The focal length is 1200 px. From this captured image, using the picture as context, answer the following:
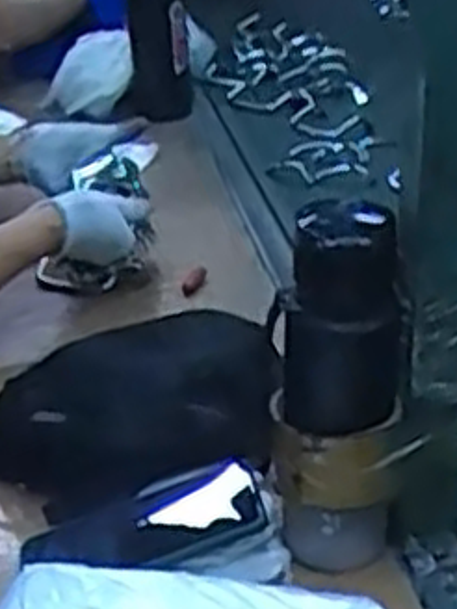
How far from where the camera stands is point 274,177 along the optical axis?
139.9cm

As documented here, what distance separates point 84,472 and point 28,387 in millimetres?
75

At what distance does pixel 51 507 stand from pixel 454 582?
295 millimetres

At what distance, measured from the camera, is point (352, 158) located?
4.756 feet

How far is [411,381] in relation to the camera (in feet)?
2.420

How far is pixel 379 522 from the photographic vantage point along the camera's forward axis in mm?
762

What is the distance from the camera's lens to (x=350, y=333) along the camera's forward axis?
2.282 feet

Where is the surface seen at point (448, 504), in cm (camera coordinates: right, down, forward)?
(14.4, 13.1, 77.4)

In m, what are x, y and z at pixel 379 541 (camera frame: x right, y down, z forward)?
(0.099, 0.155, 0.770)

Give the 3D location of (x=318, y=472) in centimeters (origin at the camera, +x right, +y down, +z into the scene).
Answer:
(5.5, 10.3, 72.4)

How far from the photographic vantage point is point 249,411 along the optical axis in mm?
802

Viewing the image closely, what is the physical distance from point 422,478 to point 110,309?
19.48 inches

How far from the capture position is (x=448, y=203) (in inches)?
26.82

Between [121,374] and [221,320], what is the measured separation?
103 millimetres

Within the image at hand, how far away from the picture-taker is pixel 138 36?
5.289 feet

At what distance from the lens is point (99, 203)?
1.094 m

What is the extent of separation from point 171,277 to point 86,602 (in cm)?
59.1
